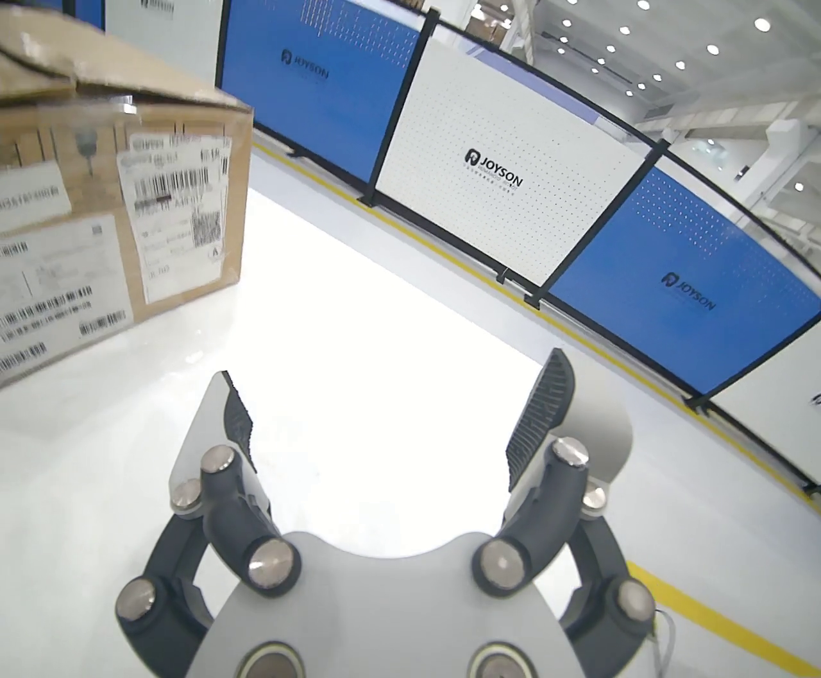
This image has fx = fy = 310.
Q: If the gripper fingers can only open to 0.05 metres, is the white shipping label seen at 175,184 narrow enough to fit between them?
A: nope
Q: camera fixed. does the box seen at 126,158 move left or right to get centred horizontally?
A: right
Q: Which way must the white shipping label move to be centred horizontally in the photo, right or left?
A: right
